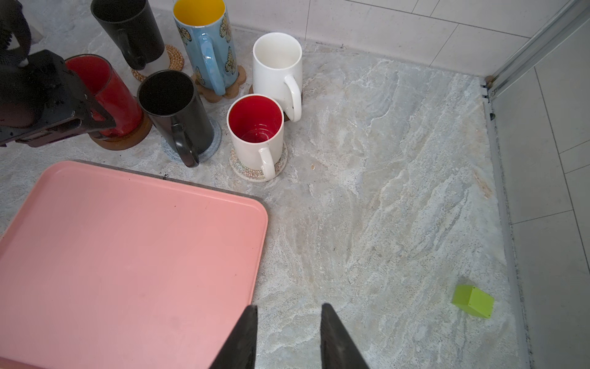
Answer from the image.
Q1. How far is the cream-white mug @ (281,76) displaced vertically from the end effector's aim, in the end effector frame in mm? Number only. Positive means down.
A1. -102

Q2. Is 200 millimeters more than the distance from the fingertips to the grey-blue crochet coaster @ (214,146)? (Y/N)
A2. N

Q3. Give me the depth of the green block @ (472,300). Use mm. Number only.
A3. 289

Q4. Checking alignment with the green block @ (472,300): does the arm go left or right?
A4. right

Q5. How far ahead of your fingertips is the cream-white mug @ (281,76), counting only the way the gripper faces in mm? Number only.
A5. 322

